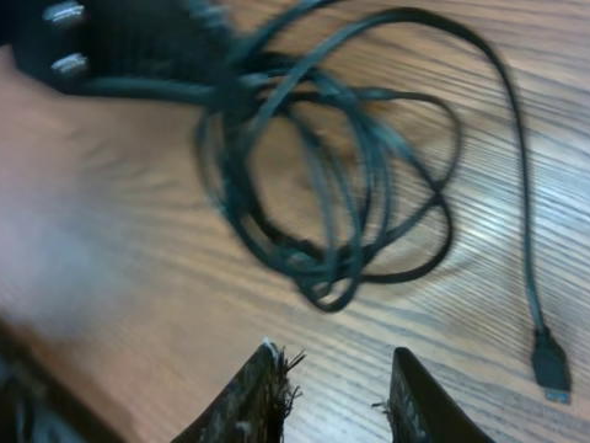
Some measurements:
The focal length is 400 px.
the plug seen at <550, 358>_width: 1.7 cm
